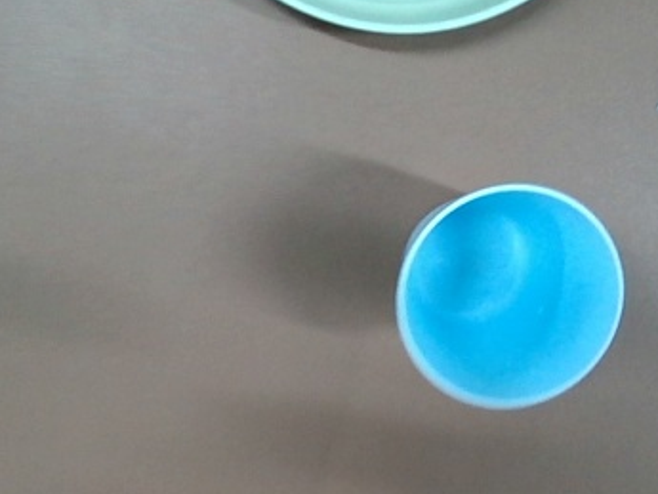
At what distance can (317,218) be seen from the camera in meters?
0.33

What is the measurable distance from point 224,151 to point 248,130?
14 mm

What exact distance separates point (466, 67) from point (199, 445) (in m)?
0.21

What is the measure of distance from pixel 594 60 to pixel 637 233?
0.258 feet

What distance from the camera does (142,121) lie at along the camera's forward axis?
31.8 cm

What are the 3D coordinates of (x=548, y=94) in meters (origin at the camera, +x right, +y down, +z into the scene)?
(0.094, -0.065, 0.321)

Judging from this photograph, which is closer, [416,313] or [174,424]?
[416,313]

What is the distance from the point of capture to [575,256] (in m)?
0.27

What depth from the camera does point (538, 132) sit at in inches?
12.72

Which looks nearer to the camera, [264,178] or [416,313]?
[416,313]

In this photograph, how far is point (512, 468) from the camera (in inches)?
13.55

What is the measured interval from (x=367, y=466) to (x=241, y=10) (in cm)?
20.9

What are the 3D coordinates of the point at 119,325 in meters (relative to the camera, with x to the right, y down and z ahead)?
(-0.093, 0.035, 0.329)

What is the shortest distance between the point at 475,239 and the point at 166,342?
0.14 meters

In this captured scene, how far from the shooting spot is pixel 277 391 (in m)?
0.34

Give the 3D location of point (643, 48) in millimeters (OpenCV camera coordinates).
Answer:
(135, -85, 319)

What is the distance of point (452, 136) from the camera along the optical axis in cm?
32.2

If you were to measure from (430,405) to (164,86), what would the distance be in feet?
0.60

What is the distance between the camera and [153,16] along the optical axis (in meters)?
0.31

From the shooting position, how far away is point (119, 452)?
0.34m
